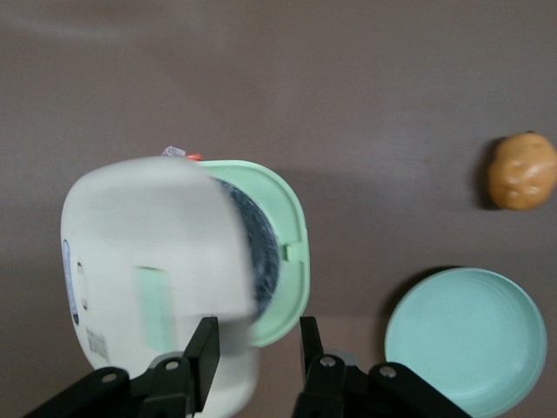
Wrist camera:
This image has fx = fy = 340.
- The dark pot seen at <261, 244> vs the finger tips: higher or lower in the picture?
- The dark pot seen at <261, 244> is higher in the picture.
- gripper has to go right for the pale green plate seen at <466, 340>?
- Yes
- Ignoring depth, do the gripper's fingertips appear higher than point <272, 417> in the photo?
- Yes.
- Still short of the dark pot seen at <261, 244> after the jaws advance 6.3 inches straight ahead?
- No
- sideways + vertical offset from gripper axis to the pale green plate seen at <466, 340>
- Move 246 millimetres to the right and 150 millimetres down.
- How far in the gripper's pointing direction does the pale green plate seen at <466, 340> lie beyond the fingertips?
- That'd be 259 millimetres.
